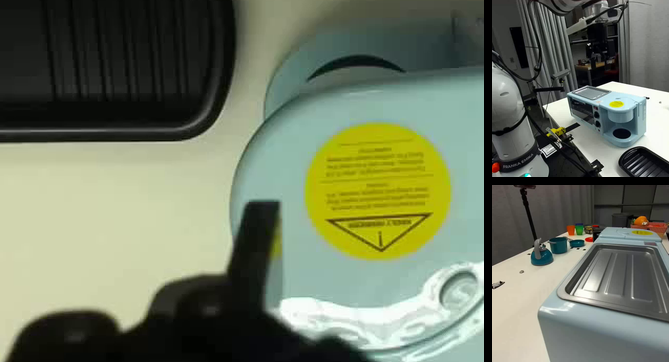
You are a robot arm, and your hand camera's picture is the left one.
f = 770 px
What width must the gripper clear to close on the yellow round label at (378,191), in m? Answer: Around 0.065 meters.
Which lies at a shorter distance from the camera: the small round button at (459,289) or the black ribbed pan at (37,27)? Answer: The small round button.
